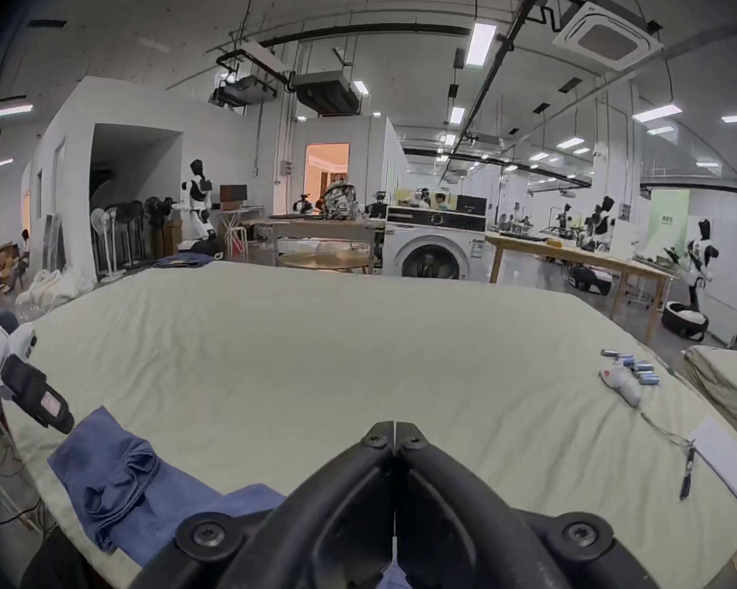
Question: Range to the spot at pixel (479, 181)? Measure in meters.
Answer: 7.1

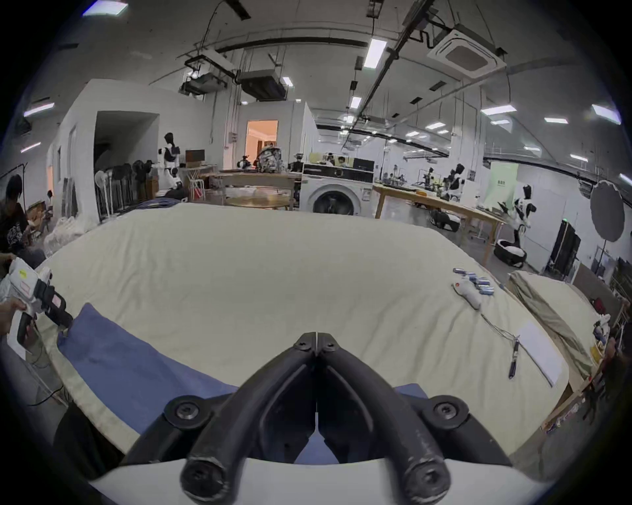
Question: Range to the spot at pixel (294, 193)? Measure in meters.
Answer: 1.7

